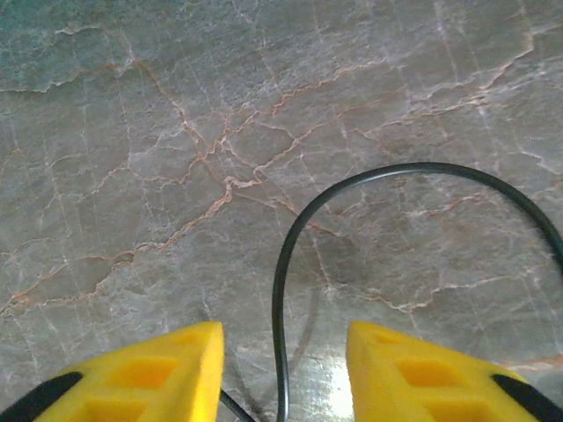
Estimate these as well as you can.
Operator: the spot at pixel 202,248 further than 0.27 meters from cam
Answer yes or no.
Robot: no
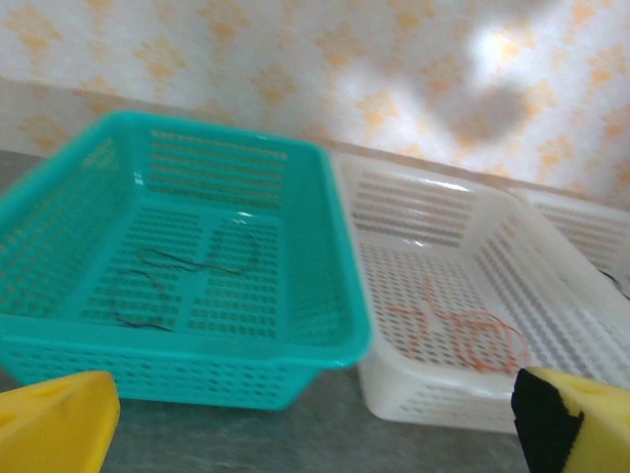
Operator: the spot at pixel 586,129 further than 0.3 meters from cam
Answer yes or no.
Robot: yes
